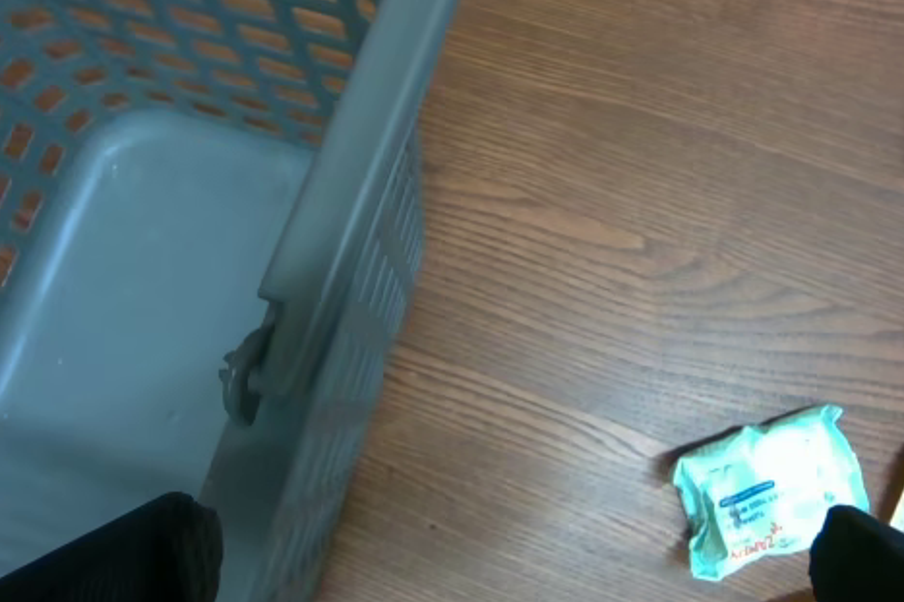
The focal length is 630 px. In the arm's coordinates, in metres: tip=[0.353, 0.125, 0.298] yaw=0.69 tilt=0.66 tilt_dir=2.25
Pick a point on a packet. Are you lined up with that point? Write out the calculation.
Packet: at (763, 481)
Going straight down, the gripper lands at: (502, 463)
Gap right in the image: about 0.153 m
Gap up in the image: about -0.007 m
Image right, in the arm's axes = (cos(yaw), sin(yaw)) = (cos(0.69), sin(0.69)) = (0.771, 0.637)
Image up, in the arm's axes = (-sin(yaw), cos(yaw)) = (-0.637, 0.771)
Move = gap right * image right + gap up * image up = 0.153 * (0.771, 0.637) + (-0.007) * (-0.637, 0.771) = (0.122, 0.092) m
Target = tip + move = (0.353, 0.125) + (0.122, 0.092) = (0.475, 0.217) m
Distance to move = sqrt(0.122^2 + 0.092^2) = 0.153 m
Lined up (within 0.02 m)? 0.153 >= 0.02, so no
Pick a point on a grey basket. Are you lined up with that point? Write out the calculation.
Grey basket: at (151, 211)
Going straight down, the gripper lands at: (502, 463)
Gap right in the image: about -0.224 m
Gap up in the image: about 0.153 m
Image right, in the arm's axes = (cos(yaw), sin(yaw)) = (cos(0.69), sin(0.69)) = (0.771, 0.637)
Image up, in the arm's axes = (-sin(yaw), cos(yaw)) = (-0.637, 0.771)
Move = gap right * image right + gap up * image up = -0.224 * (0.771, 0.637) + 0.153 * (-0.637, 0.771) = (-0.270, -0.025) m
Target = tip + move = (0.353, 0.125) + (-0.270, -0.025) = (0.083, 0.100) m
Distance to move = sqrt((-0.270)^2 + (-0.025)^2) = 0.271 m
Lined up (within 0.02 m)? 0.271 >= 0.02, so no
